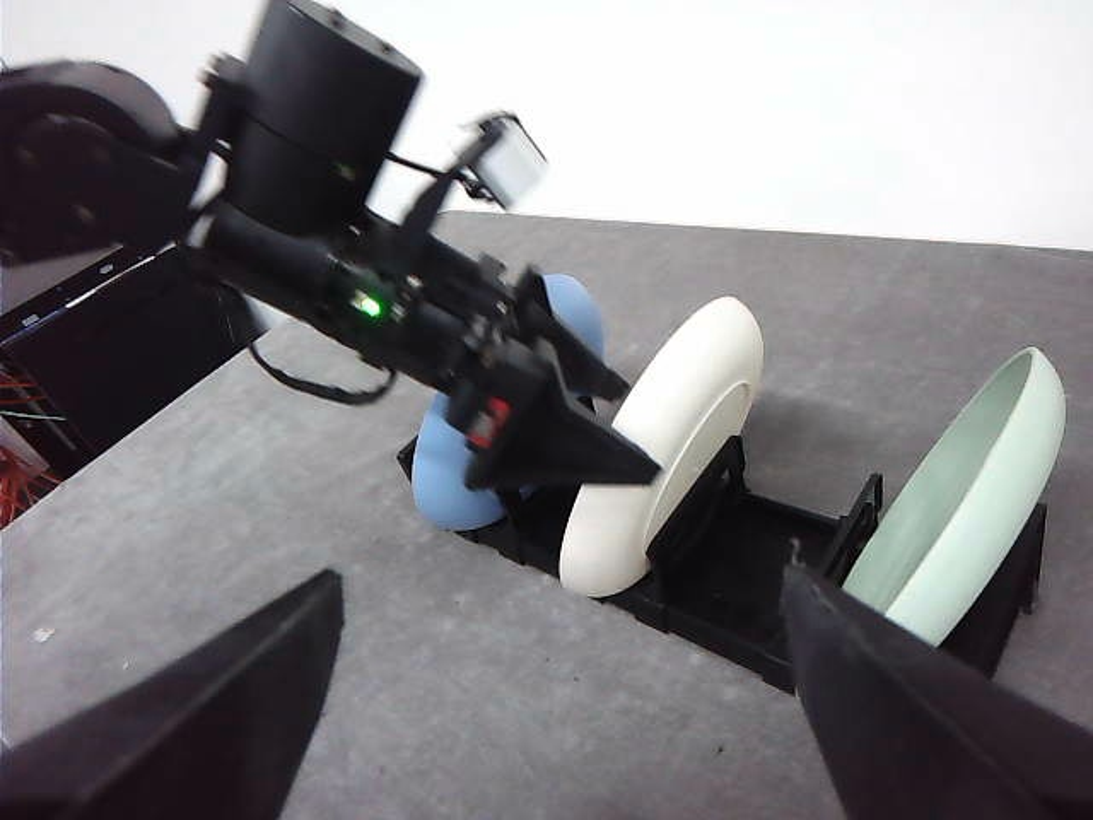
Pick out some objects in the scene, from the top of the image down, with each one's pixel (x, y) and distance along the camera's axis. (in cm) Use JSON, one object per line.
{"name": "white plate", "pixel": [695, 393], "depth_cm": 39.6}
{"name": "blue plate", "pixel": [441, 460], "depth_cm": 47.5}
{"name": "white plate", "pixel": [964, 508], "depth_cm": 28.4}

